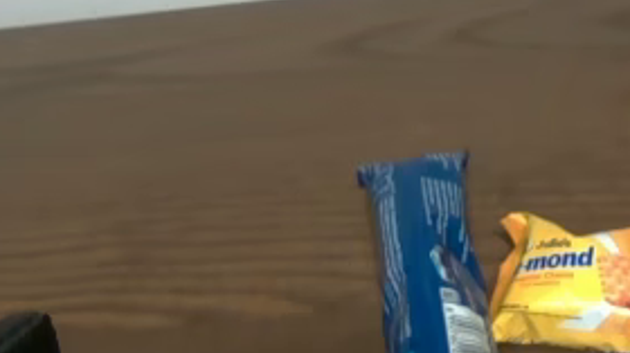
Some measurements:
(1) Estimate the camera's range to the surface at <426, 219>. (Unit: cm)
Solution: 30.8 centimeters
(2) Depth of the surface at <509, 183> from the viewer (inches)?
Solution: 14.7 inches
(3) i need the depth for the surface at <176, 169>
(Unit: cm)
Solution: 43.5 centimeters
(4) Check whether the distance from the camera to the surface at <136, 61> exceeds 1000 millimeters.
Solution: no
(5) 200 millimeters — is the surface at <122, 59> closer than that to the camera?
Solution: no
